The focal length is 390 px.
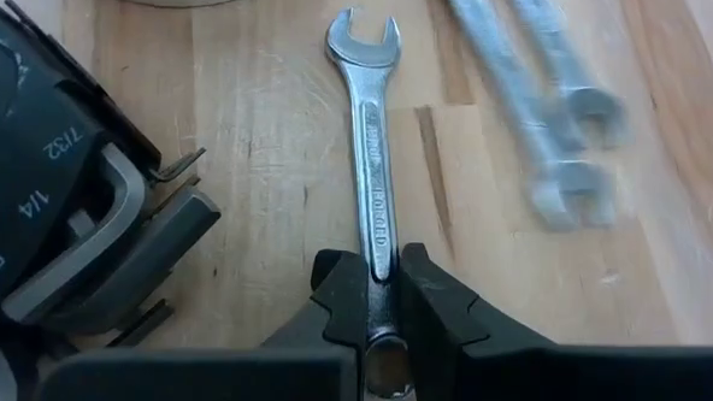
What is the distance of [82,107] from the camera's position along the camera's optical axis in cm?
7.7

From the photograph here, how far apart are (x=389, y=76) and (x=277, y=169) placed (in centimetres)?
4.4

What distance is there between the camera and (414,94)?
0.390 ft

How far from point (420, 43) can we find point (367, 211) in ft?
0.188

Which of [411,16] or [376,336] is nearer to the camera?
[376,336]

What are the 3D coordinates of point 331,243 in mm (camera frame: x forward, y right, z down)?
(106, -7, 12)

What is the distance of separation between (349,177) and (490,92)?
52 mm

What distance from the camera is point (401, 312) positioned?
0.090 meters

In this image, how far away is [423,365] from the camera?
74 mm

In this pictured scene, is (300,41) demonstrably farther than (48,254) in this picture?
Yes

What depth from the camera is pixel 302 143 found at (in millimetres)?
111

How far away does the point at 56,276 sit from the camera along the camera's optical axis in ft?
0.220

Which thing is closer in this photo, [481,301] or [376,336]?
[481,301]

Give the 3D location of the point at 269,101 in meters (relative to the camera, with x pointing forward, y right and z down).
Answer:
(0.112, -0.025, -0.029)

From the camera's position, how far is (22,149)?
0.232 feet

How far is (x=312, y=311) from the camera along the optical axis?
69 mm

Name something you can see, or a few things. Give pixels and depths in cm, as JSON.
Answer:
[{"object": "silver wrench", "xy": [370, 198], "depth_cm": 10.7}]
